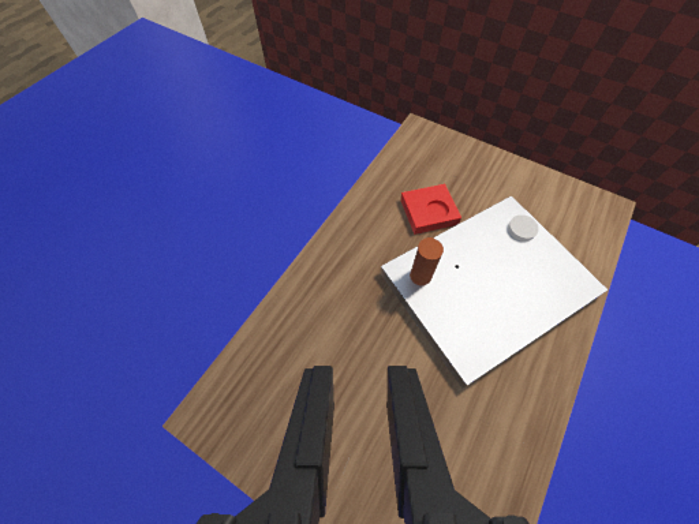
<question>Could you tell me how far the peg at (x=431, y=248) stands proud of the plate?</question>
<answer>6.2 cm.</answer>
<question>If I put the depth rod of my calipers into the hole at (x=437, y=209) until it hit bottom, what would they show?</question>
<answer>0.6 cm.</answer>
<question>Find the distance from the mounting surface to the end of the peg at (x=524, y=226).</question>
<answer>0.8 cm.</answer>
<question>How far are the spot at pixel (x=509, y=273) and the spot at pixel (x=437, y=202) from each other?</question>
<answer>13.1 cm.</answer>
